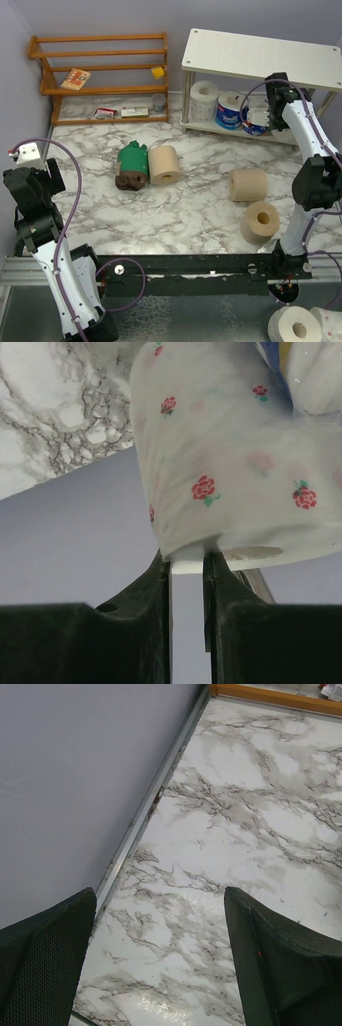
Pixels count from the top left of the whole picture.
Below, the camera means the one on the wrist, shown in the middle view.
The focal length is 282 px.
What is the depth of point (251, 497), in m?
0.114
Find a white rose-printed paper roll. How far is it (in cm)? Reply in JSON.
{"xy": [246, 470], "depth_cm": 11.6}
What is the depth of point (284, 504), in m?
0.113
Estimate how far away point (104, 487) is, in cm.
39.2
